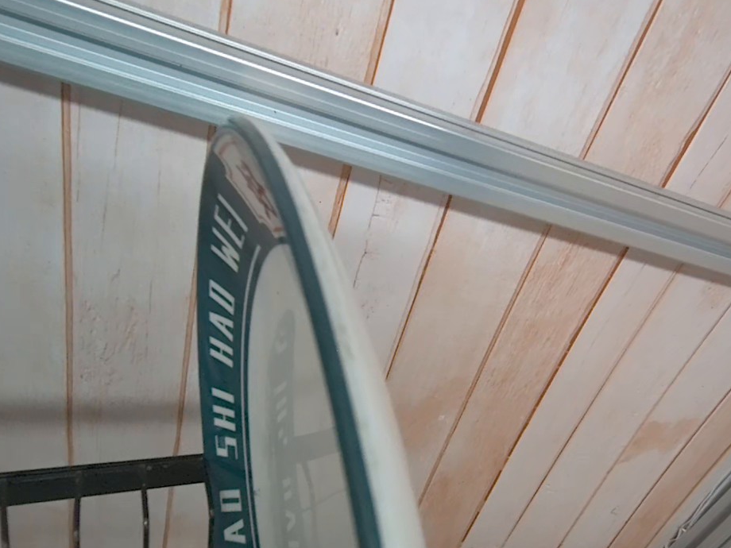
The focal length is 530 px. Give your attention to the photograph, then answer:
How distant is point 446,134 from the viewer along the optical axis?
273 mm

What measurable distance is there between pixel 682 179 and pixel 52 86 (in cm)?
37.0

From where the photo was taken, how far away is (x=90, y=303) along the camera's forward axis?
35.0 centimetres

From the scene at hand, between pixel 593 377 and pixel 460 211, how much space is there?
196 millimetres

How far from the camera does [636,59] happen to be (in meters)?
0.311

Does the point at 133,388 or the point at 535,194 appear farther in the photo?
the point at 133,388

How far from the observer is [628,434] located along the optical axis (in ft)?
1.544

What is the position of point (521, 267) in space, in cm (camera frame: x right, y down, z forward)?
(11.1, -0.3, 37.0)

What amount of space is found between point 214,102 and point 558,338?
0.948ft

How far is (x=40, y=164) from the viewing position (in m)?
0.309

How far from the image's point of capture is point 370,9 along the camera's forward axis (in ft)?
0.950

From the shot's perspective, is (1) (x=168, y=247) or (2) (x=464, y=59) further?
(1) (x=168, y=247)

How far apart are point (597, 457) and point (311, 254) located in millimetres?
496

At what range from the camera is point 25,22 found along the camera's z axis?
0.244 meters

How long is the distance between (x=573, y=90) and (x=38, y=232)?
31.3 centimetres

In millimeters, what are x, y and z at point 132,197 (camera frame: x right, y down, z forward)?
(-127, -37, 322)

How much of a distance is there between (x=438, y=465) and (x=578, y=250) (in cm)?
21.4

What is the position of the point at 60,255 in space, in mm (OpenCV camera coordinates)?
(-172, -7, 333)

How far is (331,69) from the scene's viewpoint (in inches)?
11.84

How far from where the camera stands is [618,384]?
1.434 feet

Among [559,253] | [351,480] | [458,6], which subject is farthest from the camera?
[559,253]

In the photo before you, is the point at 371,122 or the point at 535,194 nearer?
the point at 371,122

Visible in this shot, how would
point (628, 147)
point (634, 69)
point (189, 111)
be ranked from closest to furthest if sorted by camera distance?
point (189, 111)
point (634, 69)
point (628, 147)
